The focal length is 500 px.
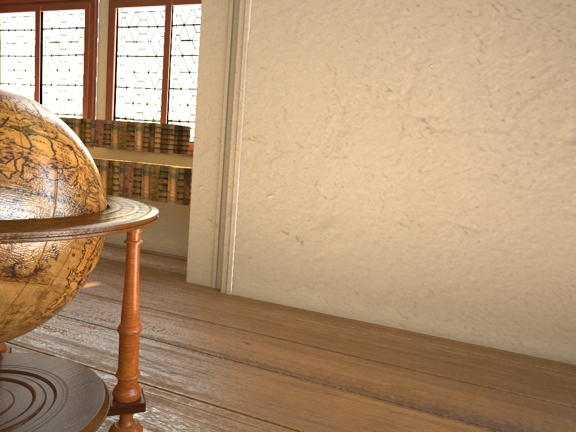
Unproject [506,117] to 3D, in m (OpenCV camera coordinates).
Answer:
(1.47, -0.73, 3.36)

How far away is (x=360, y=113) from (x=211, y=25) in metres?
1.56

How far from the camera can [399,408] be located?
2.54m

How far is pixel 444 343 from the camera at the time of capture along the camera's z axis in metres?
3.53

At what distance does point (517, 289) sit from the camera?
11.3 ft

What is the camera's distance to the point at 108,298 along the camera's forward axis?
394 centimetres

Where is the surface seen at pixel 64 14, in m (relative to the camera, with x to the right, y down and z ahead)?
(-2.68, -2.54, 6.00)

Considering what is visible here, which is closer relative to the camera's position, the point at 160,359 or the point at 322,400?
the point at 322,400

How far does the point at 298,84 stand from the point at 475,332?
7.49ft

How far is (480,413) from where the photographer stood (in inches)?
101

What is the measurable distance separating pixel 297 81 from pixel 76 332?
241 centimetres

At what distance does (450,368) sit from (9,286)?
2.56 meters

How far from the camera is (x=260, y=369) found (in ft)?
9.38

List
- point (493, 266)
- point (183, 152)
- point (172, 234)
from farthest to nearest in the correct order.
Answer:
point (172, 234)
point (183, 152)
point (493, 266)

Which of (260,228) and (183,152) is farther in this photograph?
(183,152)

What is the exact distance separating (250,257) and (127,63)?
3.01 m

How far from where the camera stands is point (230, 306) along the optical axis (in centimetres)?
397

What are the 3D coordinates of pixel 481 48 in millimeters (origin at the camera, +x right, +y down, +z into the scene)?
(1310, -1202, 3381)

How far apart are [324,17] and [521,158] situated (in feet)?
5.80

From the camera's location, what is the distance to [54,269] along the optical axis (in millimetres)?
1537

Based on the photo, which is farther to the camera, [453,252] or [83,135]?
[83,135]

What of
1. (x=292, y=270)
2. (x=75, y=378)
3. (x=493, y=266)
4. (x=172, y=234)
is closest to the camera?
(x=75, y=378)

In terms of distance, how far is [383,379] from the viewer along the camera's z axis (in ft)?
9.40
